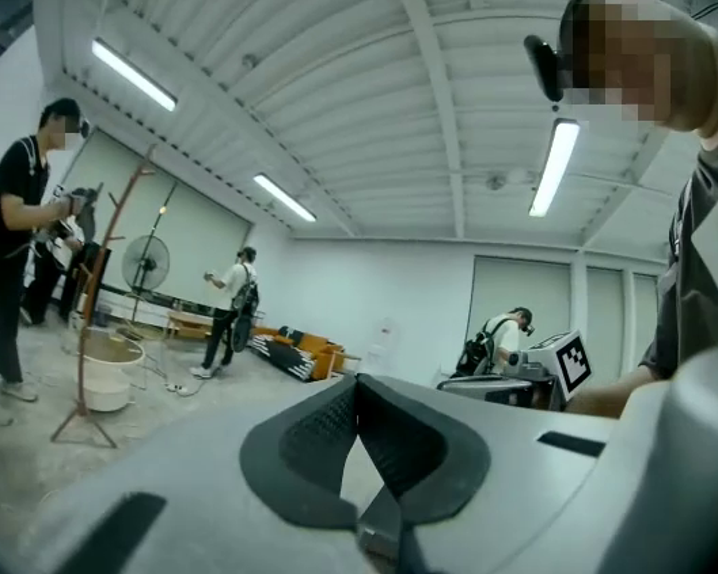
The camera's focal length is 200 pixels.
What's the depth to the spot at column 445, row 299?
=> About 3.117 m
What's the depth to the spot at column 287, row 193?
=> About 2.568 m
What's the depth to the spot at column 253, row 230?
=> About 3.981 m
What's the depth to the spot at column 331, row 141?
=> About 1.947 m
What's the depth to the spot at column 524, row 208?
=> About 2.139 m
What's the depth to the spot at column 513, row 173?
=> About 1.439 m
